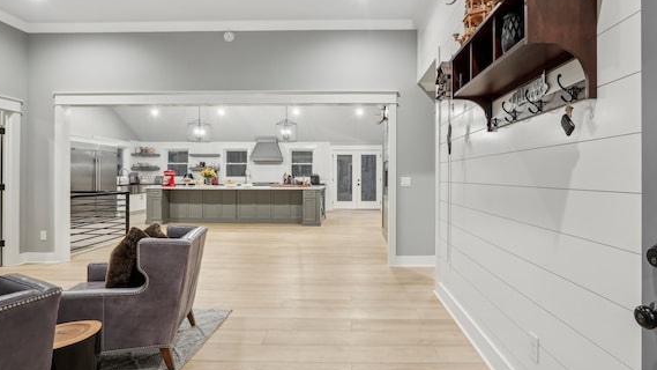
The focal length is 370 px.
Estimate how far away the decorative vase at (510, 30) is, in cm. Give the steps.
Edge pixels: (508, 12), (508, 50)
Real size ≈ 15.0 cm
Size in pixels = 50 - 12 = 38 px
Distance from the camera = focal length × real size / size in pixels = 370 × 15.0 / 38 = 146.1 cm
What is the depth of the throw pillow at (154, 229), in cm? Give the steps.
Edge pixels: (144, 231), (164, 231)
Real size ≈ 12.9 cm
Size in pixels = 164 - 144 = 20 px
Distance from the camera = focal length × real size / size in pixels = 370 × 12.9 / 20 = 238.7 cm
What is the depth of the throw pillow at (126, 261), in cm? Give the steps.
Edge pixels: (133, 227), (128, 288)
Real size ≈ 35.2 cm
Size in pixels = √((133 - 128)² + (288 - 227)²) = 61 px
Distance from the camera = focal length × real size / size in pixels = 370 × 35.2 / 61 = 213.5 cm
